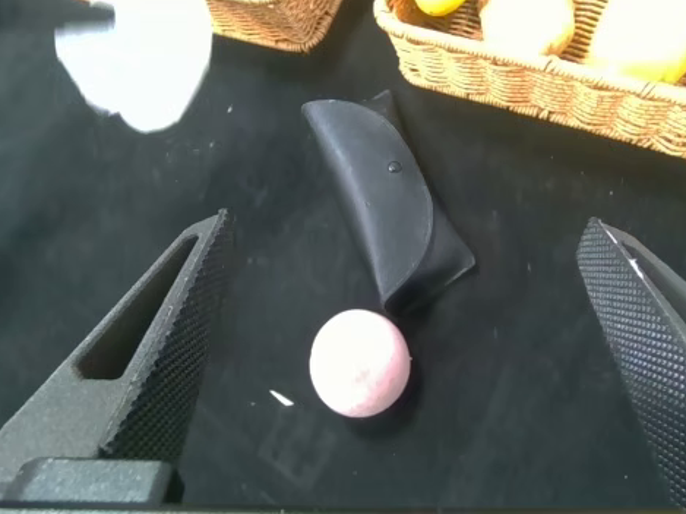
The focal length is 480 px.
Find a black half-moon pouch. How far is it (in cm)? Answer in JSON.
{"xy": [381, 205], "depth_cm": 32.9}
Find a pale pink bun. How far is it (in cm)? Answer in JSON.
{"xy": [360, 363], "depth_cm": 29.8}
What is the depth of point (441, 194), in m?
0.353
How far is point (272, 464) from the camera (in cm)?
34.5
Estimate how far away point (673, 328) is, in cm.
9.4
